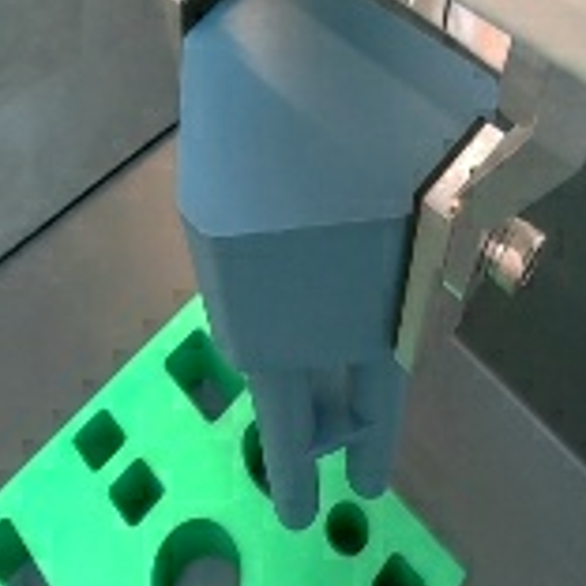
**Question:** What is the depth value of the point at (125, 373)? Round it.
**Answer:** 39 centimetres

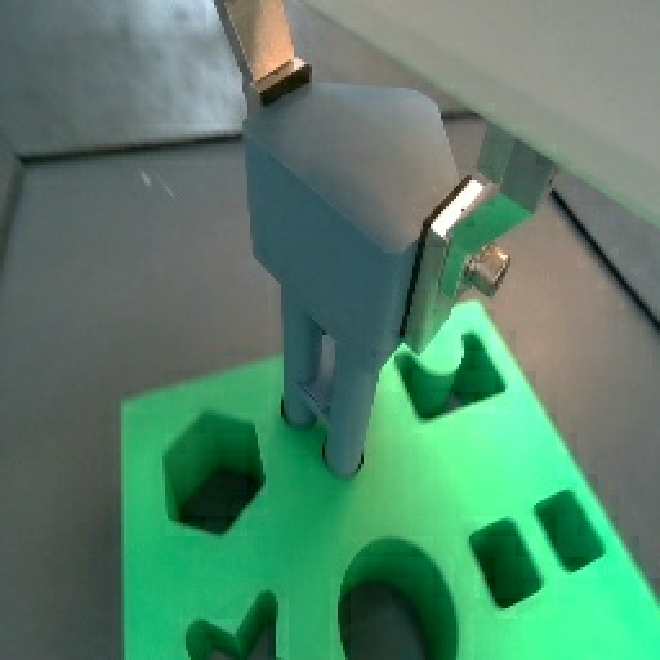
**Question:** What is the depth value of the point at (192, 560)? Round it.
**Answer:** 18 centimetres

